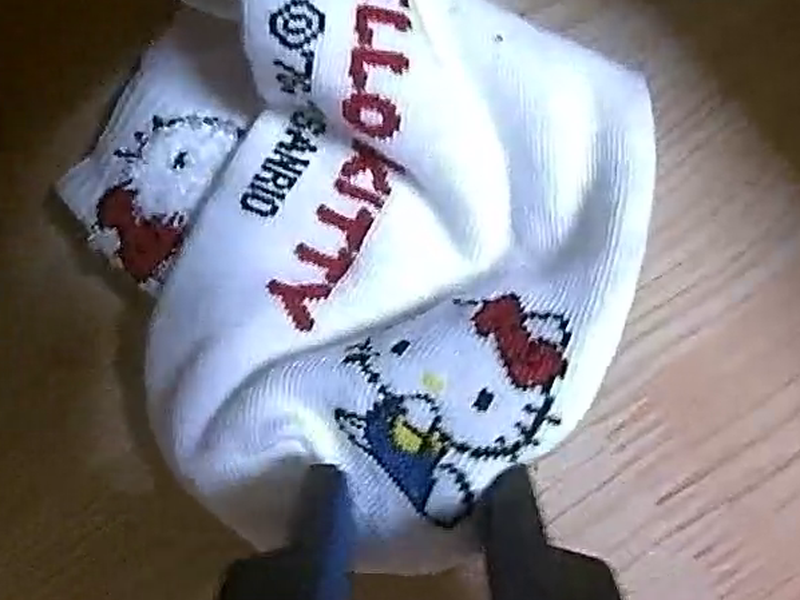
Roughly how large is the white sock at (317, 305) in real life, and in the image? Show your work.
Actual size: about 9.0 cm
Edges: (204, 507), (489, 0)
Size in the image = sqrt((489 - 204)^2 + (507 - 0)^2) = 582 px
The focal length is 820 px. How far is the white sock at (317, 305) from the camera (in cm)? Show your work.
Depth = focal length * actual size / size in the image = 820 * 9.0 / 582 = 12.7 cm
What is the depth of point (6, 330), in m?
0.16
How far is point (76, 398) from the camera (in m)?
0.15
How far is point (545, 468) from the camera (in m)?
0.12
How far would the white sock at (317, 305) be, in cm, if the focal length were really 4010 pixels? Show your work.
Depth = focal length * actual size / size in the image = 4010 * 9.0 / 582 = 62.0 cm
